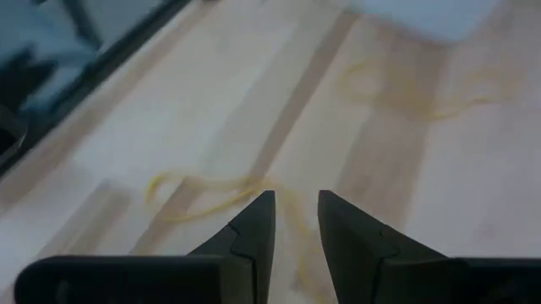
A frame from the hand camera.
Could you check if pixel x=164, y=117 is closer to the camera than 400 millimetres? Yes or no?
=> Yes.
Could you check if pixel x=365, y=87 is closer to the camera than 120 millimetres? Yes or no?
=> No.
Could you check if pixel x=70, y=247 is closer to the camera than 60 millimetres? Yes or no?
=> No.
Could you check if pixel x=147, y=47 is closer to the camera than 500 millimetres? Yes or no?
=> Yes.
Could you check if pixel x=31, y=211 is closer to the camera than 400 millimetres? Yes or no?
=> Yes.
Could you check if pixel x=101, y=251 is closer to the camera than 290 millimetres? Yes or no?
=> Yes.
